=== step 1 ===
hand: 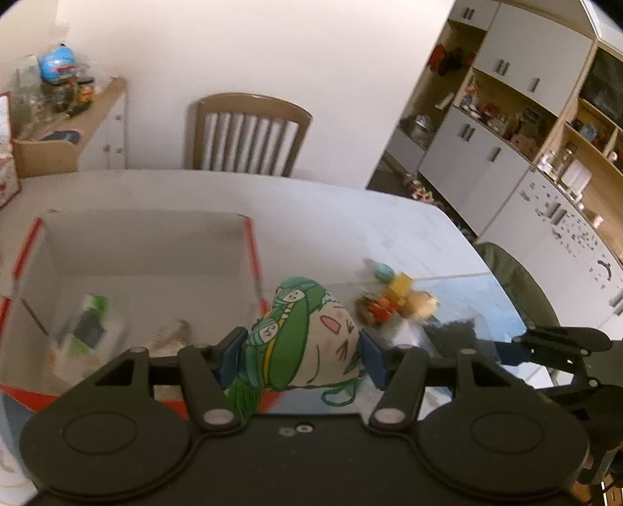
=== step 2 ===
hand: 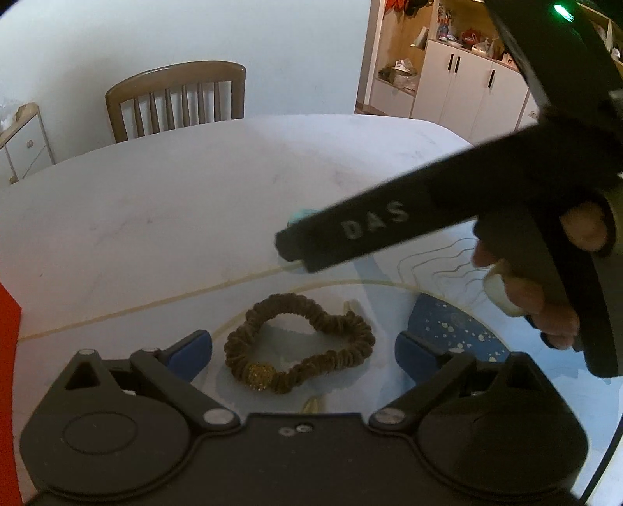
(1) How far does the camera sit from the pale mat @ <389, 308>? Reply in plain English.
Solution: I'd estimate 190 mm.
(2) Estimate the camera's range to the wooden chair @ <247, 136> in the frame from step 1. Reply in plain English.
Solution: Its depth is about 1010 mm.
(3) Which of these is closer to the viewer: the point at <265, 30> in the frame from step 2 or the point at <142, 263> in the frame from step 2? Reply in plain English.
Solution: The point at <142, 263> in the frame from step 2 is closer to the camera.
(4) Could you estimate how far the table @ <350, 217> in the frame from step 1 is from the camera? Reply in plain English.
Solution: It's roughly 588 mm from the lens.
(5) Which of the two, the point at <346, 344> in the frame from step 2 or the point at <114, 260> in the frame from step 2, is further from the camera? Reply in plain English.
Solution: The point at <114, 260> in the frame from step 2 sits farther back.
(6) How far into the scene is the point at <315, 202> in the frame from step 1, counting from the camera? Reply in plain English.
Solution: Roughly 585 mm.
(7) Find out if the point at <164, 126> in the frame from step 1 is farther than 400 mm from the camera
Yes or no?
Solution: yes
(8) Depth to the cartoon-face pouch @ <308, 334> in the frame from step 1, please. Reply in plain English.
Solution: 124 mm from the camera.
